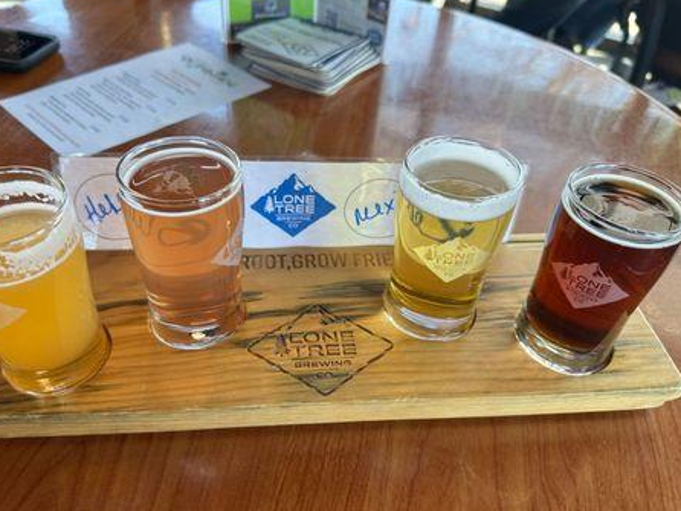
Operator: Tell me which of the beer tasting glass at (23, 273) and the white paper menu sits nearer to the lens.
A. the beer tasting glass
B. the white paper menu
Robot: A
